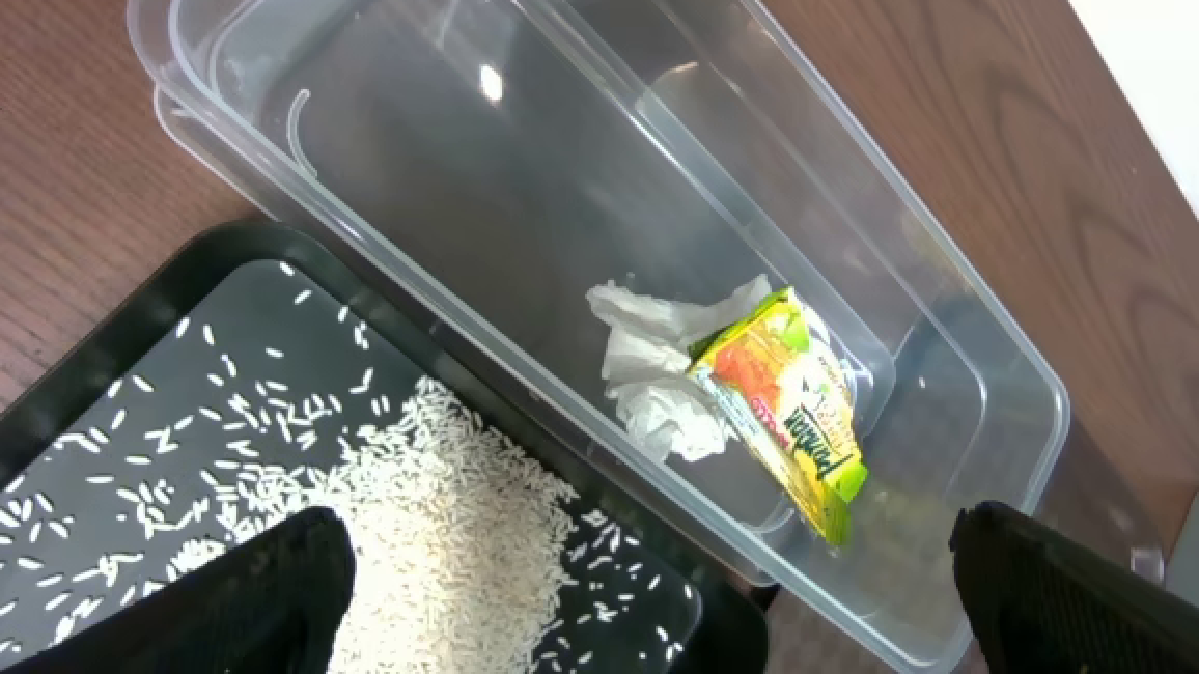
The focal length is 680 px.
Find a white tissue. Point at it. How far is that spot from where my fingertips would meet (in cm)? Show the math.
Where the fingertips would meet: at (641, 540), depth ≈ 9.5 cm
White tissue: at (664, 405), depth ≈ 26.2 cm
Forward = object depth - fingertip depth = 26.2 - 9.5 = 16.7 cm
Right of the fingertips ≈ 0.7 cm
Down from the fingertips ≈ 0.6 cm
Total distance = sqrt(forward^2 + right^2 + down^2) = sqrt(16.7^2 + 0.7^2 + 0.6^2) = 16.7 cm
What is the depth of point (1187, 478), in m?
0.516
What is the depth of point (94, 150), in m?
0.216
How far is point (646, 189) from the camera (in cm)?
30.0
